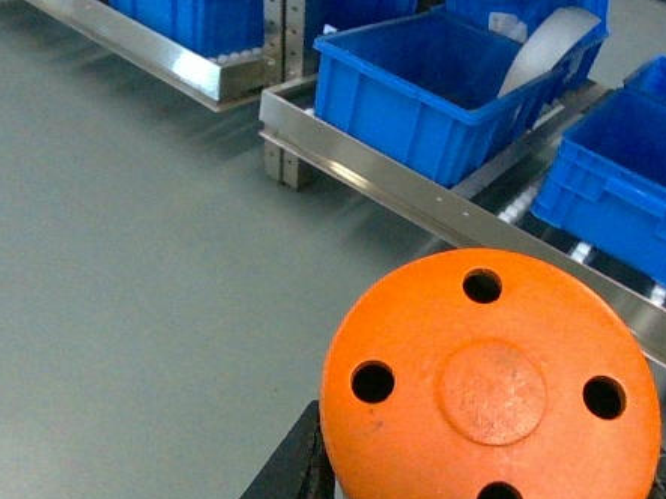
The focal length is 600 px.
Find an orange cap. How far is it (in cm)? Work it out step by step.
Location: (489, 415)
Opposite edges: (322, 417), (657, 417)
Span in pixels = 657 - 322 = 335 px
Actual span ≈ 4.1 cm
Distance = focal length * actual span / span in pixels = 600 * 4.1 / 335 = 7.3 cm
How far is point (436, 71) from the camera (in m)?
1.521
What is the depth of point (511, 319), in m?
0.077
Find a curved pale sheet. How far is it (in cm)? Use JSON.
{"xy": [547, 44], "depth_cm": 132.2}
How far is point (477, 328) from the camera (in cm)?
7.7
